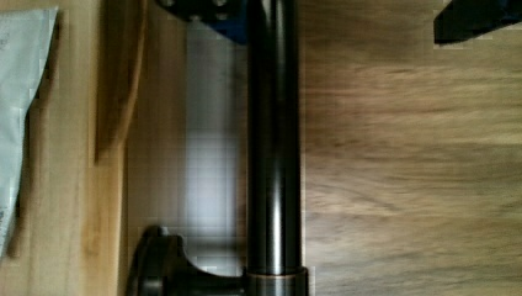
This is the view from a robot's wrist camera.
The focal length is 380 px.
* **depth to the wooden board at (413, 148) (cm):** 21.9
